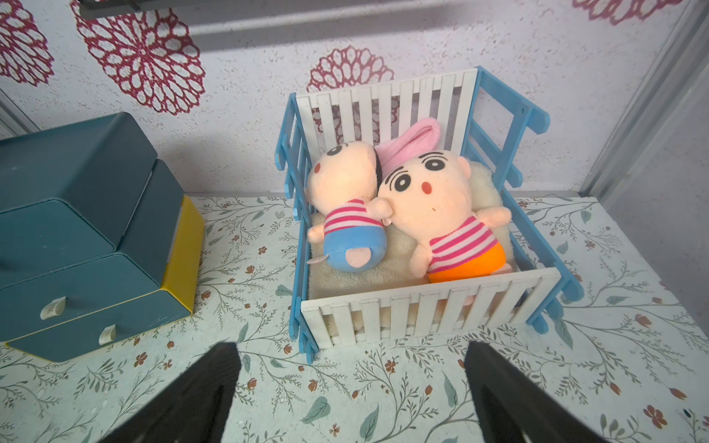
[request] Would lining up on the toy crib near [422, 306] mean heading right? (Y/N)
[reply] Y
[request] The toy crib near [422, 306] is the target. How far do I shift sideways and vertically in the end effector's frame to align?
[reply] right 0.076 m, then down 0.117 m
